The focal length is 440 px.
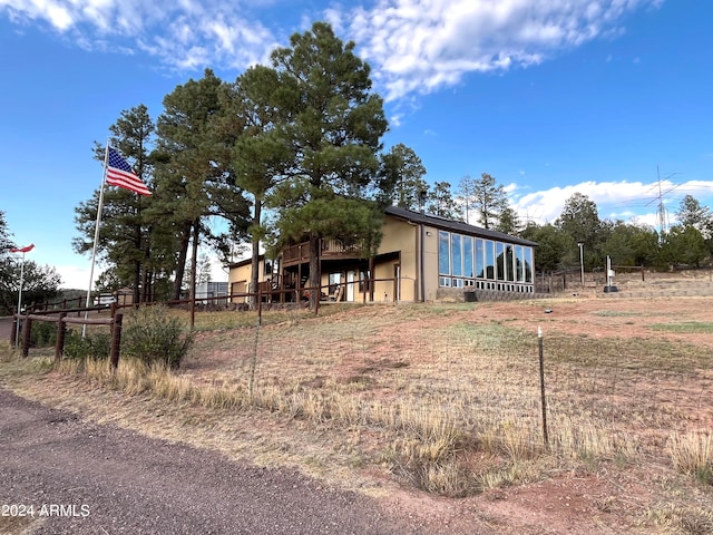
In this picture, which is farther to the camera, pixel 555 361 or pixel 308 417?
pixel 555 361

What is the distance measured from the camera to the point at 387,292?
875 inches

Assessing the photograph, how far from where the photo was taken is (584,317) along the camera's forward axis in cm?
1252

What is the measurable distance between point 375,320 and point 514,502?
35.0ft

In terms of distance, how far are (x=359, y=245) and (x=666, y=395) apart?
14.4 metres

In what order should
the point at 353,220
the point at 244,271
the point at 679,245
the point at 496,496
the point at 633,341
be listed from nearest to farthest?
the point at 496,496
the point at 633,341
the point at 353,220
the point at 244,271
the point at 679,245

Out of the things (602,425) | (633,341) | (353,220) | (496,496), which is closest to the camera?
(496,496)

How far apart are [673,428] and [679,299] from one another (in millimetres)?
16328

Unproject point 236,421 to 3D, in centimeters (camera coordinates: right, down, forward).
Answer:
(-128, 165, 469)

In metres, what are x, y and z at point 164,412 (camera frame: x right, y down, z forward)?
(-2.23, 1.68, 5.08)

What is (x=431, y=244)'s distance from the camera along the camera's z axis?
68.1 feet

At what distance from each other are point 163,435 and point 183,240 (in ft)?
82.9

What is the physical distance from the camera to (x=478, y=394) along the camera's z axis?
17.8 ft

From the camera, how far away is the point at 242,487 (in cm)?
318

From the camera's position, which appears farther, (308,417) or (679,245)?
(679,245)

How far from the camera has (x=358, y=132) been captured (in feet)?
59.8

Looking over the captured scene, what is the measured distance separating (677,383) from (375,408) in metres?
3.99

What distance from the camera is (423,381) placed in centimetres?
612

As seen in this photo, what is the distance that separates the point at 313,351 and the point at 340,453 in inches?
199

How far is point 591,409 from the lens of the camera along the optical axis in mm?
4703

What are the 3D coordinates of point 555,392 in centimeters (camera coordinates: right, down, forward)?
(243, 153, 536)

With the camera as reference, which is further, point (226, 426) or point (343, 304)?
point (343, 304)

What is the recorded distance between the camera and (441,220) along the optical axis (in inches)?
1029
